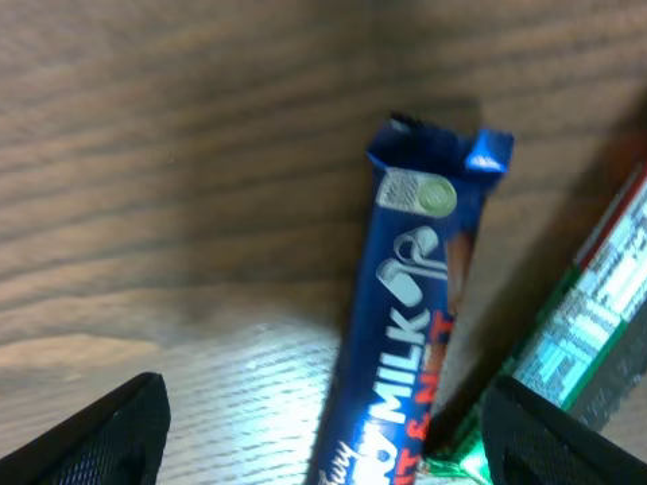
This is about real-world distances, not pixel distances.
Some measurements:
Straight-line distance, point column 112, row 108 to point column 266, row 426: 11.2cm.
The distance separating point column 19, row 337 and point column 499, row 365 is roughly 15.5cm.
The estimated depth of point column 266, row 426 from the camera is 14.1cm.
